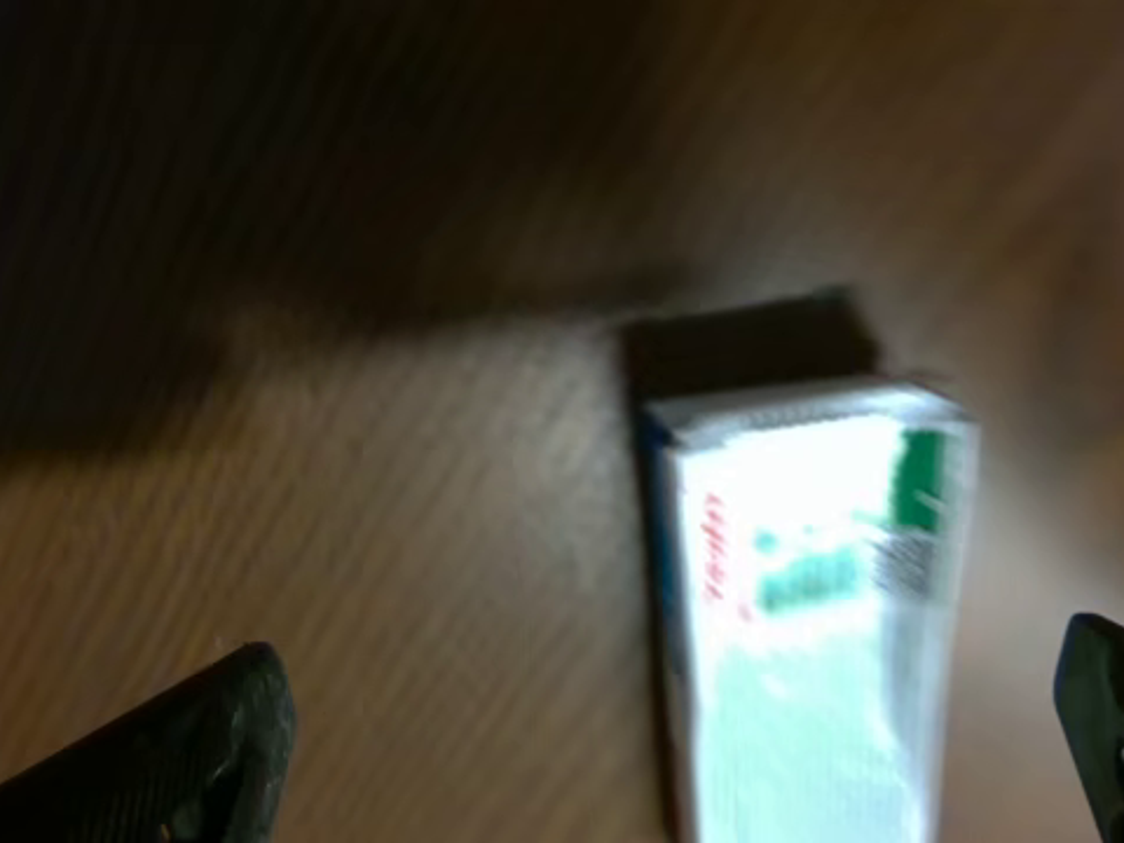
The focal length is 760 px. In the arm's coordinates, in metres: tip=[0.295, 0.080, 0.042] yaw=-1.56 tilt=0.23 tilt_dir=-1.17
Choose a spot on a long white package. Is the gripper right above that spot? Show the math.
Long white package: at (816, 476)
Spot straight below the gripper: (596, 509)
Error right in the image: about 0.038 m
Error up in the image: about 0.010 m
Image right, in the arm's axes = (cos(yaw), sin(yaw)) = (cos(-1.56), sin(-1.56)) = (0.011, -1.000)
Image up, in the arm's axes = (-sin(yaw), cos(yaw)) = (1.000, 0.011)
Move = error right * image right + error up * image up = 0.038 * (0.011, -1.000) + 0.010 * (1.000, 0.011) = (0.010, -0.038) m
New position = tip + move = (0.295, 0.080) + (0.010, -0.038) = (0.305, 0.042) m
Length of the move = sqrt(0.010^2 + (-0.038)^2) = 0.039 m
Lined up (within 0.02 m)? 0.039 >= 0.02, so no
